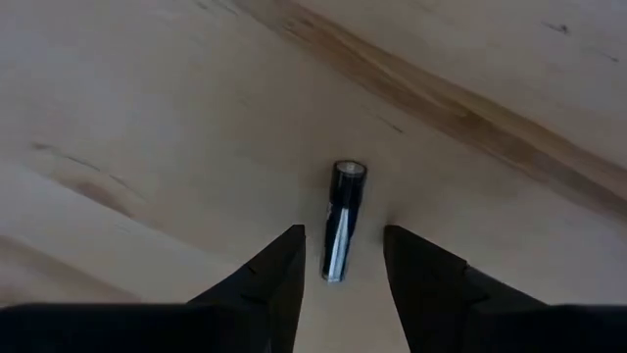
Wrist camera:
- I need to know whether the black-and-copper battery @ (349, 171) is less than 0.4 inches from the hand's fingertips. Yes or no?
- no
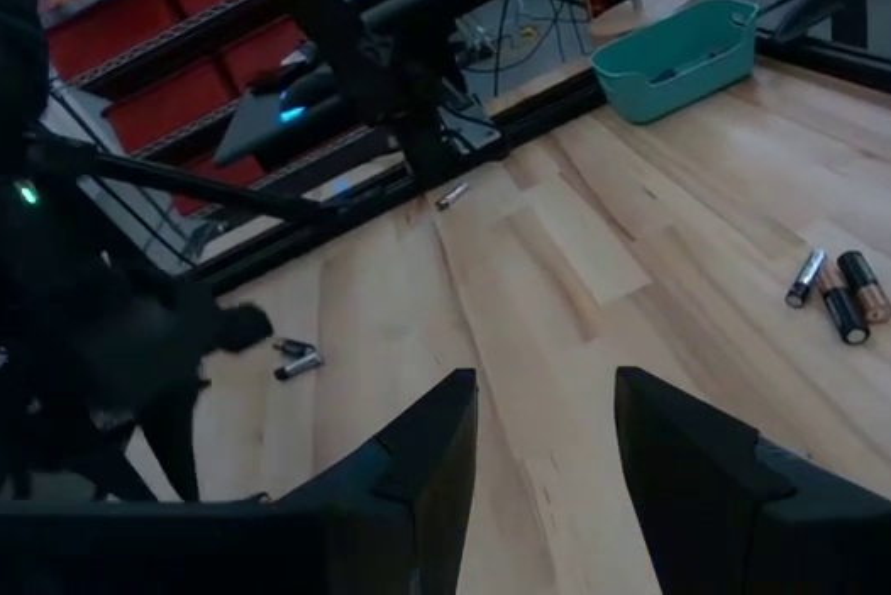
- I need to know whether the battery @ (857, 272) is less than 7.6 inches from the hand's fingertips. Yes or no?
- no
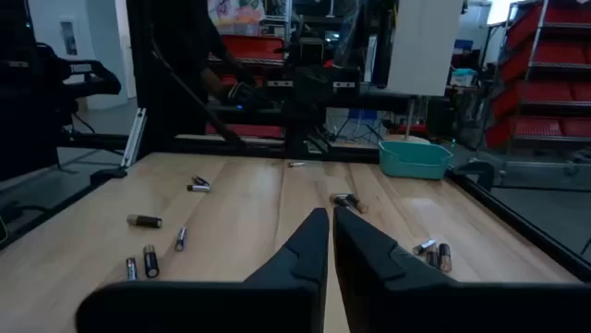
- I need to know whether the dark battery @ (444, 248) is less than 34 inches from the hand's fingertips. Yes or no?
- yes
